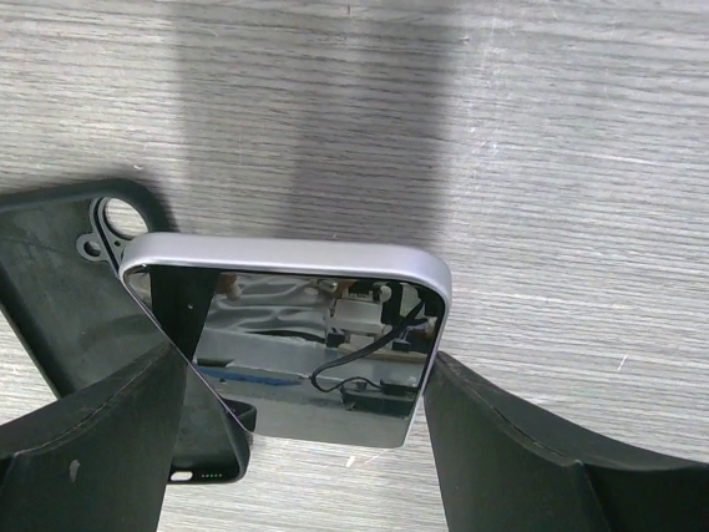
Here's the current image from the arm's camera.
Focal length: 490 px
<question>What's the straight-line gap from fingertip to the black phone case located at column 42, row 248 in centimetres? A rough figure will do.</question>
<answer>Approx. 11 centimetres.</answer>
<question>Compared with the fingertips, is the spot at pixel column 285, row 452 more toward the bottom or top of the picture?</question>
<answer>Bottom.</answer>
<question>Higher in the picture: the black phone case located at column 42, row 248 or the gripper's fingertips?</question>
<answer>The black phone case located at column 42, row 248.</answer>
